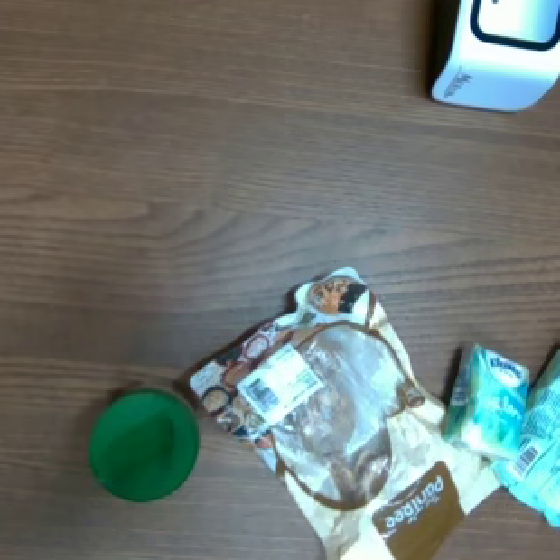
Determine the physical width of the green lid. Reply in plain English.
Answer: The breadth of the green lid is about 64 millimeters.
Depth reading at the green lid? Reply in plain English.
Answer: Along the camera's viewing axis, the green lid is 357 millimeters out.
